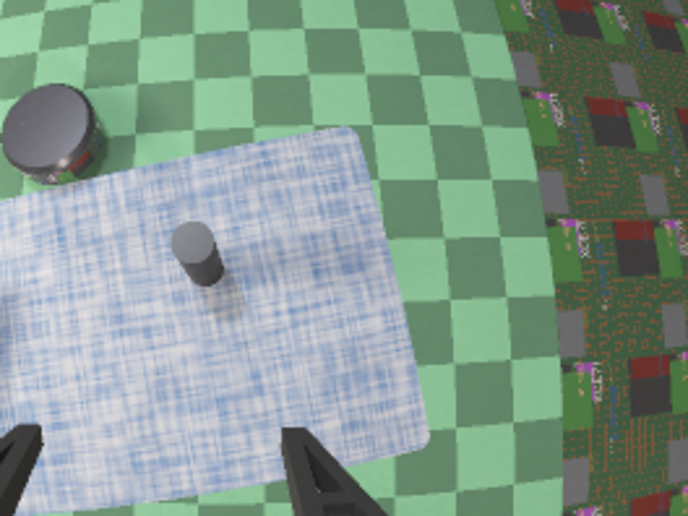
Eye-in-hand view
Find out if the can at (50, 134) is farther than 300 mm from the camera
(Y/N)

Y

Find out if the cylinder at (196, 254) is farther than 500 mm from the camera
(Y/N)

N

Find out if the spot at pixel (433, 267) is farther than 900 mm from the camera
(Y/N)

N

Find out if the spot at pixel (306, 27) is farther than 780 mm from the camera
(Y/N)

N

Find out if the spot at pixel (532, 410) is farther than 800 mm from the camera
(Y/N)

N

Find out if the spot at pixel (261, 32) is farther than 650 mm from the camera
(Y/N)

N

